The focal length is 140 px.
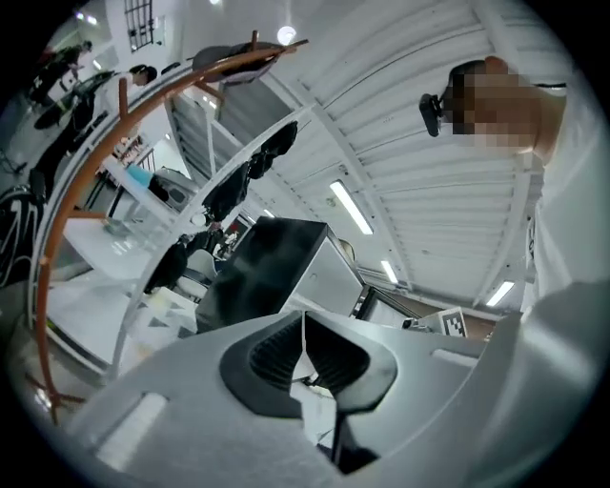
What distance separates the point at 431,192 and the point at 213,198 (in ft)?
7.554

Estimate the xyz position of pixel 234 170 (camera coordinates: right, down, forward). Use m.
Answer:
(-0.278, -0.291, 0.520)

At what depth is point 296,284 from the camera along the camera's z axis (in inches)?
11.43

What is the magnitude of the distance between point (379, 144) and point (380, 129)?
7.74 inches

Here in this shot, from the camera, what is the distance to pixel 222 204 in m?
0.543

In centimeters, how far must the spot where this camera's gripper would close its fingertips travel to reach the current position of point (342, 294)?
54.5

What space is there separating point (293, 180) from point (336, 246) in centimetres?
302.4

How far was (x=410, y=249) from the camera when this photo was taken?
259.8cm

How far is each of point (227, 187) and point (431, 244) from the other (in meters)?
3.126

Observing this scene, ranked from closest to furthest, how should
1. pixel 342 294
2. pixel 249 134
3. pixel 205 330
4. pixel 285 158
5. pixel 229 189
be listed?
pixel 205 330 → pixel 229 189 → pixel 342 294 → pixel 249 134 → pixel 285 158

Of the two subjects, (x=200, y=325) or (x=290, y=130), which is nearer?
(x=200, y=325)

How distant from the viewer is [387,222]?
2.312 meters

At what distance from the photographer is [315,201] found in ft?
10.741

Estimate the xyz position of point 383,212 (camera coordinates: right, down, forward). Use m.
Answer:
(1.353, -0.494, 2.212)

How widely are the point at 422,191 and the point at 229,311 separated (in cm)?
233.4

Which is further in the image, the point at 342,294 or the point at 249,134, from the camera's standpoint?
the point at 249,134

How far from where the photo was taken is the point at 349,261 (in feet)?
1.393

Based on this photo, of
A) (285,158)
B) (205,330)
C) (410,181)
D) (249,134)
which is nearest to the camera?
(205,330)

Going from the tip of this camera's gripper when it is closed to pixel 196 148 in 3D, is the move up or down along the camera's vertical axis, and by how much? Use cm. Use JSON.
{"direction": "up", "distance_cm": 71.1}

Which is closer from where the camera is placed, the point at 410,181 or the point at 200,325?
the point at 200,325

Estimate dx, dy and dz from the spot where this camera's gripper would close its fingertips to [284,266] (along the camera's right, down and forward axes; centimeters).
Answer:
(-5.1, 0.4, 21.5)

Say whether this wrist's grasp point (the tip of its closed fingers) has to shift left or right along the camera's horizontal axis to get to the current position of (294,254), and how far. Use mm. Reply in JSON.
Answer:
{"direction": "left", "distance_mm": 29}

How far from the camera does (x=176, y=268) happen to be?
46.1cm

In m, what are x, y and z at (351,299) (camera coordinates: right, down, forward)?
(0.202, 0.247, 0.565)

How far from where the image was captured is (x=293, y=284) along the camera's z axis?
28.7 cm

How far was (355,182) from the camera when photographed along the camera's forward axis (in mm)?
2136

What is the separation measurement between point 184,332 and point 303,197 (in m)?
3.391
